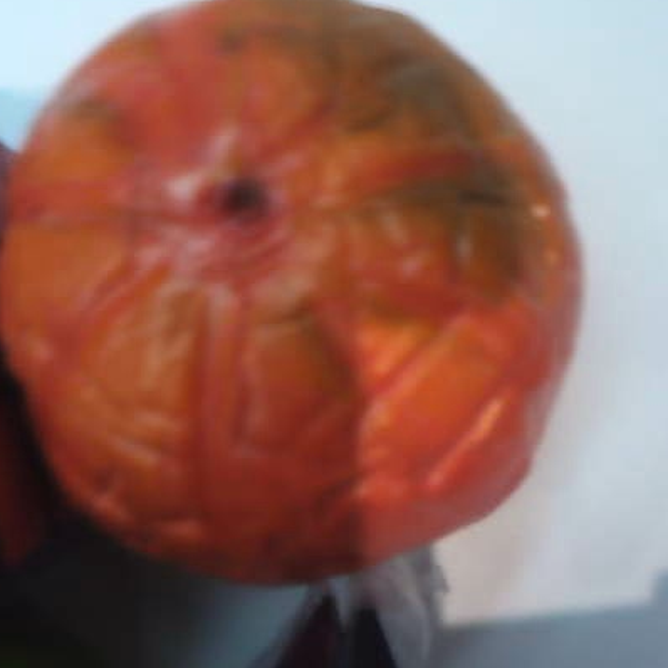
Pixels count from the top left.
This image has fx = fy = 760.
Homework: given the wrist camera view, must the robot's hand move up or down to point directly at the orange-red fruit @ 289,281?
up
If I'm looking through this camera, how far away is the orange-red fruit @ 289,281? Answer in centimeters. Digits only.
7
